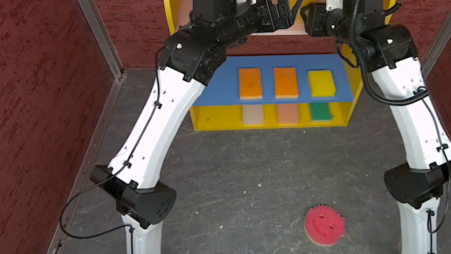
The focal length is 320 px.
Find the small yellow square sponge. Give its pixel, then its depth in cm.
(320, 85), 97.1 cm
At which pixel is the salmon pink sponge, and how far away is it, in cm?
(288, 113), 105.9 cm
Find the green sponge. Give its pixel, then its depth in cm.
(320, 110), 107.9 cm
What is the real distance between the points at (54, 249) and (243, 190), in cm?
52.8
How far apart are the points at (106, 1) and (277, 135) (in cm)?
71.1
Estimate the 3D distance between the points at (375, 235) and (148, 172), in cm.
66.4
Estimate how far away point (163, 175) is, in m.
0.954
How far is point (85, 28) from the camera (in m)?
1.064
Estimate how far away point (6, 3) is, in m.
0.717
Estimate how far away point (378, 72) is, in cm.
54.3
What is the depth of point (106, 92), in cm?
121.0
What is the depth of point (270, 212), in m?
0.889
